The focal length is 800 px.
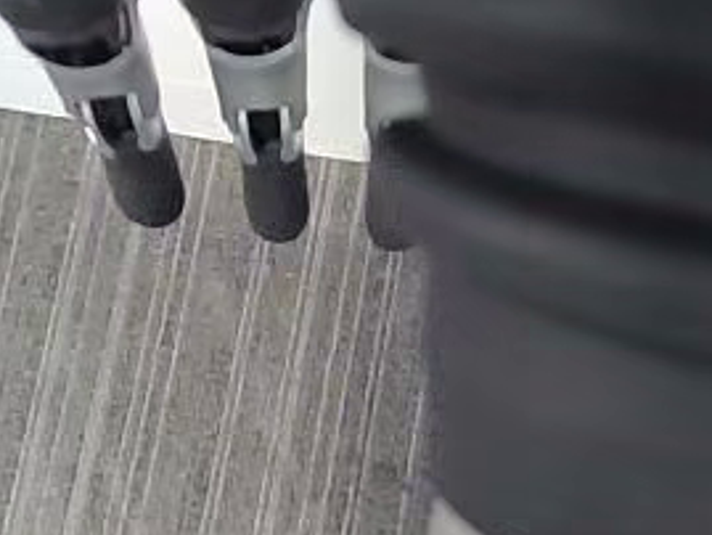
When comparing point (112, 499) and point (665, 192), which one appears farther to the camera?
point (112, 499)

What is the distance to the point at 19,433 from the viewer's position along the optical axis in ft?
1.891

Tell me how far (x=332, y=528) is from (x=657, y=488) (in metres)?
0.528

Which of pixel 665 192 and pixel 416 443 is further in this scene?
pixel 416 443

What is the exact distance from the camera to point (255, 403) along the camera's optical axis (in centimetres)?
57.7

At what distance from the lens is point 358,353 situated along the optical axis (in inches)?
22.94

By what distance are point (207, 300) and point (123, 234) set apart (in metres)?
0.080

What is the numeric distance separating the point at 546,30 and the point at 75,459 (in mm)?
580

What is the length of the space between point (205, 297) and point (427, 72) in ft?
1.788

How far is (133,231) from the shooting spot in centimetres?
60.4

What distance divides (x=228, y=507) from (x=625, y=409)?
1.775 feet

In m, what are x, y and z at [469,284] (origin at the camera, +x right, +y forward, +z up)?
(0.009, 0.062, -0.001)

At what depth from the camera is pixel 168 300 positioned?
594 mm

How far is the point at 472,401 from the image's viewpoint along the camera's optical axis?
64mm

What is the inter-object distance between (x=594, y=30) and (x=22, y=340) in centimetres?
59.9

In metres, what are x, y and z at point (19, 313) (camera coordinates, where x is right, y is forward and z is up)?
(-0.242, 0.594, -0.035)

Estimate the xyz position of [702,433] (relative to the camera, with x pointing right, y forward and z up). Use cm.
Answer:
(2.6, 5.8, -1.2)

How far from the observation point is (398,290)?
0.591 m

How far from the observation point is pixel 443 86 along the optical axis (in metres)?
0.061

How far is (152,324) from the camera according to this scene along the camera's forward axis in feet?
1.937

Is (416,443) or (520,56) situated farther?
(416,443)
